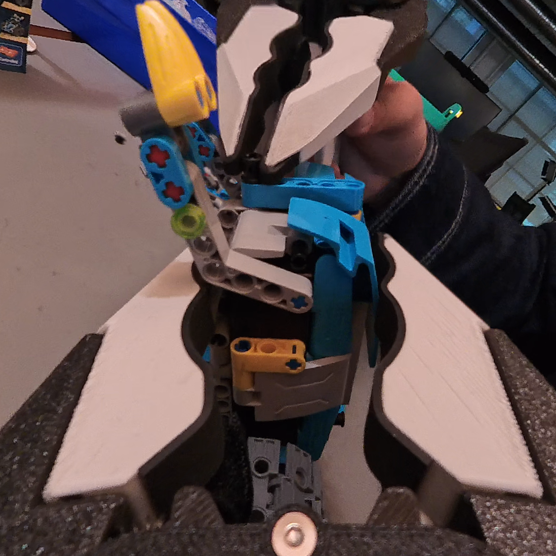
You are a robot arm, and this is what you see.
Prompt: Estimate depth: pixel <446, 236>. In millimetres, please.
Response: Somewhere near 325 mm.

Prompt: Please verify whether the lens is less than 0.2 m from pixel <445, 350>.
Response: Yes.

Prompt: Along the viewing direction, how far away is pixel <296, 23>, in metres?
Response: It's 0.165 m away.

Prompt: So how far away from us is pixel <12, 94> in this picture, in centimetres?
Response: The camera is 34.4 cm from pixel <12, 94>.

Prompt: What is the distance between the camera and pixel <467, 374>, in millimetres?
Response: It's about 79 mm away.

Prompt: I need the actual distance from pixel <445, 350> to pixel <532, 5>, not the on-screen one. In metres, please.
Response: My estimate is 6.002 m.

